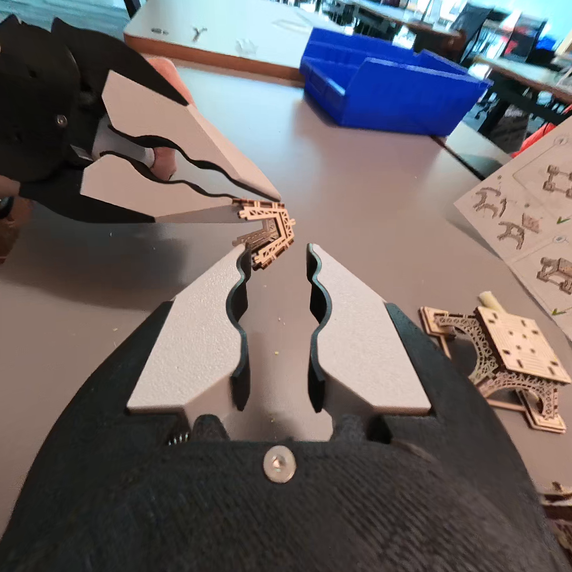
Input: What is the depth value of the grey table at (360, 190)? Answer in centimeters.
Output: 35.3
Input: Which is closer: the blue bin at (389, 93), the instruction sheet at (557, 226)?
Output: instruction sheet
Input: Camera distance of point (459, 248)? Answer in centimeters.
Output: 31.9
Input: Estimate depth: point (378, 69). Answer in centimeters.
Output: 40.6
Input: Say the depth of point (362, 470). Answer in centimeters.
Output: 5.1
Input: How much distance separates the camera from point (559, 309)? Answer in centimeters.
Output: 27.3
